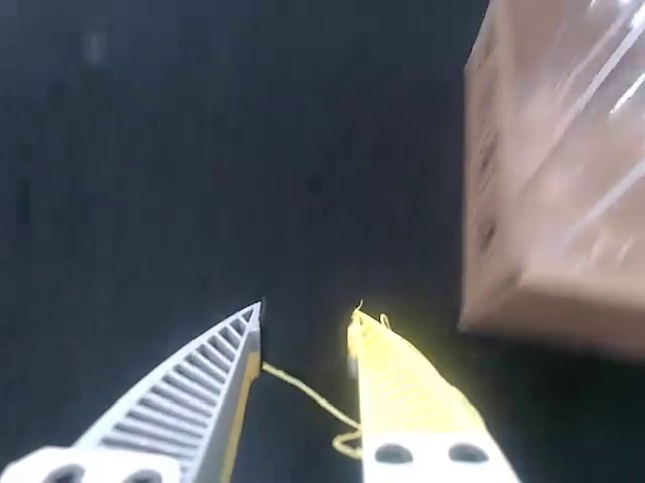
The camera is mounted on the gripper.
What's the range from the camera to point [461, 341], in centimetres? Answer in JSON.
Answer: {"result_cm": 16.5}
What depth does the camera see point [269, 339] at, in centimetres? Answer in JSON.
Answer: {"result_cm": 16.4}
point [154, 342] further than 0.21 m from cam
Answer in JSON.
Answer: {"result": false}
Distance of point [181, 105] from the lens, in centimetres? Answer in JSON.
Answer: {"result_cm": 21.4}
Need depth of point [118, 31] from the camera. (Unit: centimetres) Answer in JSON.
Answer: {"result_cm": 23.9}
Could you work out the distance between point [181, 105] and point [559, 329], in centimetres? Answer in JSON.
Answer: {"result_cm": 18.1}
